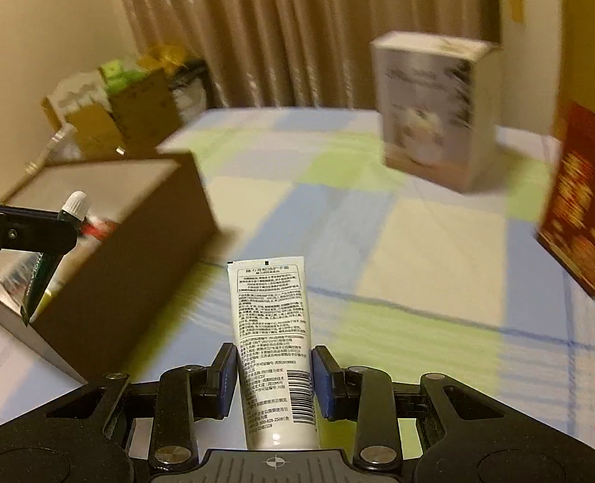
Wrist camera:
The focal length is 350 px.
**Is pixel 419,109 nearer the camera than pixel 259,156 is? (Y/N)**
Y

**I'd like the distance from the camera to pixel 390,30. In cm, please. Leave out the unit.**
126.1

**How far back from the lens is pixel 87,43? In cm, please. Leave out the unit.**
142.3

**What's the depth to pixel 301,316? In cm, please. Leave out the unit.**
14.7

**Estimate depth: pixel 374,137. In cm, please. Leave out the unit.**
57.2

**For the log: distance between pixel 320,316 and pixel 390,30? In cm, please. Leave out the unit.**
141.7

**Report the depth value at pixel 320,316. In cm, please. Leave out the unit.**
31.8

